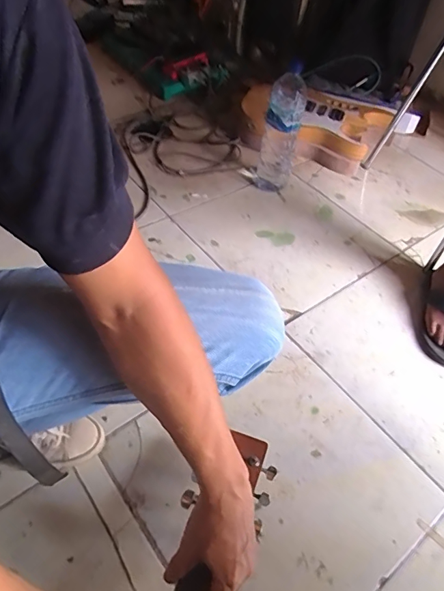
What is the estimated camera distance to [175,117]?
133.8 cm

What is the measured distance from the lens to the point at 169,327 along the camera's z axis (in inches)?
14.64

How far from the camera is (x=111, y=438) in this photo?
69.4 cm

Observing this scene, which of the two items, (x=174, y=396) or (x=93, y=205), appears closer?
(x=93, y=205)

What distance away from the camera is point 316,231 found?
3.475ft

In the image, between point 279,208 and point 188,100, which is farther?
point 188,100

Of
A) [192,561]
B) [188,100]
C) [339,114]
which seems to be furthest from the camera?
[188,100]

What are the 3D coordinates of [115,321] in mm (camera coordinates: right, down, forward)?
(-90, 22, 368)

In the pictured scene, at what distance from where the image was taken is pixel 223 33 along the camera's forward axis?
1624 millimetres

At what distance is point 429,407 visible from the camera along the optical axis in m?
0.764

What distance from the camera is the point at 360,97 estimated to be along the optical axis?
53.06 inches

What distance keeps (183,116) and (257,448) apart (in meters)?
1.064

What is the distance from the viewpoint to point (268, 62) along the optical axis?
156.8 cm

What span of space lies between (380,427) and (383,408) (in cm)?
3.7

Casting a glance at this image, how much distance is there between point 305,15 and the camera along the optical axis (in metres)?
1.395

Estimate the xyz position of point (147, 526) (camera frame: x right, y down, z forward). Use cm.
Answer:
(-10.5, 32.7, 61.7)

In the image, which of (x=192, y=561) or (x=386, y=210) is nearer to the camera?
(x=192, y=561)

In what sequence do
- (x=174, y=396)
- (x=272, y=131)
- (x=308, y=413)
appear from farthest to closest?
1. (x=272, y=131)
2. (x=308, y=413)
3. (x=174, y=396)

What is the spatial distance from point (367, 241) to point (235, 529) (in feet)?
2.554

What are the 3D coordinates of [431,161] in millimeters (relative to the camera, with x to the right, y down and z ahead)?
(629, -403, 1310)

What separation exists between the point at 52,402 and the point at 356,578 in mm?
474

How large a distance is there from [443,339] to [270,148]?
60.1 cm

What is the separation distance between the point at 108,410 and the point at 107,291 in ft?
1.416
